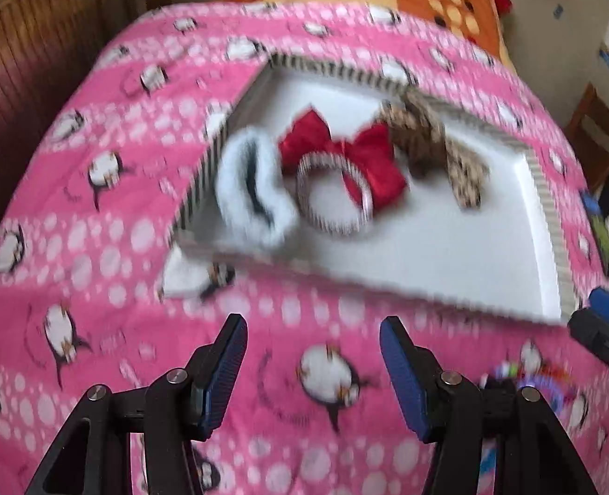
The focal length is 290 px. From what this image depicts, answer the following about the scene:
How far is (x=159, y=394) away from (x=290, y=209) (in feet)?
0.38

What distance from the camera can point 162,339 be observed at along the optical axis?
0.16 metres

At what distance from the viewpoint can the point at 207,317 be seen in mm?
167

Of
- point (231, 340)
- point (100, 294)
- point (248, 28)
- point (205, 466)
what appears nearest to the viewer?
point (231, 340)

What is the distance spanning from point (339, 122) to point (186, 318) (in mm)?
216

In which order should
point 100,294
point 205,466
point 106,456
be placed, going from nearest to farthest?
point 106,456
point 205,466
point 100,294

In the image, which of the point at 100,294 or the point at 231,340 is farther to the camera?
the point at 100,294

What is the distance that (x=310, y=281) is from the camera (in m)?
0.17

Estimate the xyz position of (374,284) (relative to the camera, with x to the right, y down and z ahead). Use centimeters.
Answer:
(3.8, 2.0, 15.3)

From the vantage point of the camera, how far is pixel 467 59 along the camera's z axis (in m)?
0.34

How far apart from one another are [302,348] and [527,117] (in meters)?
0.49

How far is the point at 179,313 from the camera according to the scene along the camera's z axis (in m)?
0.17

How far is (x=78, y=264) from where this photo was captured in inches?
6.39

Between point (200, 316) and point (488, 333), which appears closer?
point (200, 316)

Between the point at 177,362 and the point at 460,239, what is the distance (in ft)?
0.77

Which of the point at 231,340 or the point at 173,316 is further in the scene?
the point at 173,316

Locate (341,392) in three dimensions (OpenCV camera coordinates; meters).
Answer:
(0.023, 0.089, 0.160)

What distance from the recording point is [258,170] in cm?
16.6

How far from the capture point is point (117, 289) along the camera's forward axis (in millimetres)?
163

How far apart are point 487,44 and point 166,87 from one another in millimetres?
566

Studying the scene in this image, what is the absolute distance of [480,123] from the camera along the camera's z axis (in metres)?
0.26

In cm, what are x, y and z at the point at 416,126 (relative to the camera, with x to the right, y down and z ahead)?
(10.7, -11.7, 24.5)

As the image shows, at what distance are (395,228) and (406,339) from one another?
13.2 cm
